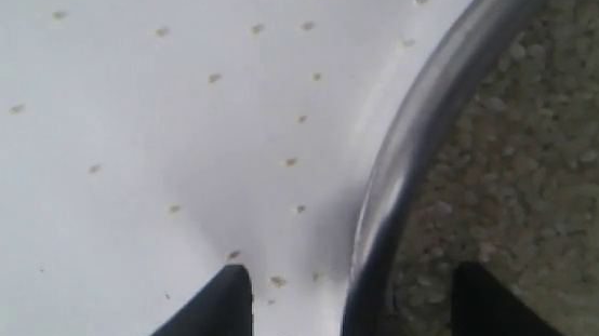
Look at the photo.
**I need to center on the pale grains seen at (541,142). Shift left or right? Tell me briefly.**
From the hand's current position, the pale grains seen at (541,142) is to the right.

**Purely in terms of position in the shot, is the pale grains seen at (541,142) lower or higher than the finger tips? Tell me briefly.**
The pale grains seen at (541,142) is higher in the shot.

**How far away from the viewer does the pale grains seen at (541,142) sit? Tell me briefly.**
Measured from the camera, the pale grains seen at (541,142) is 11.6 centimetres away.

